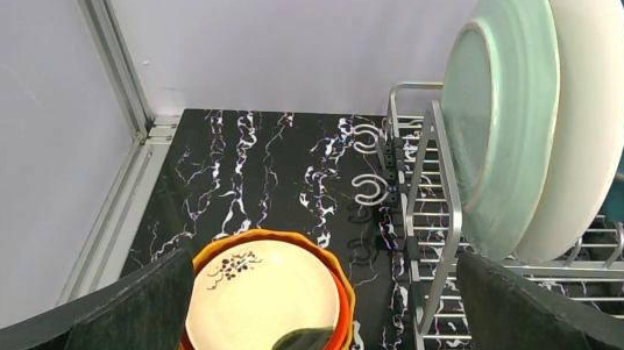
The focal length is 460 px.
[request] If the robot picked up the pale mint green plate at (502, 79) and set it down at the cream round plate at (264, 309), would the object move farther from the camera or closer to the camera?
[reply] farther
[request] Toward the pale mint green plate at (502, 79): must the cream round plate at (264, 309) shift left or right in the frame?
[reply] right
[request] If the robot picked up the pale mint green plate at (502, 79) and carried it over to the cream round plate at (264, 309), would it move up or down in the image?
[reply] down
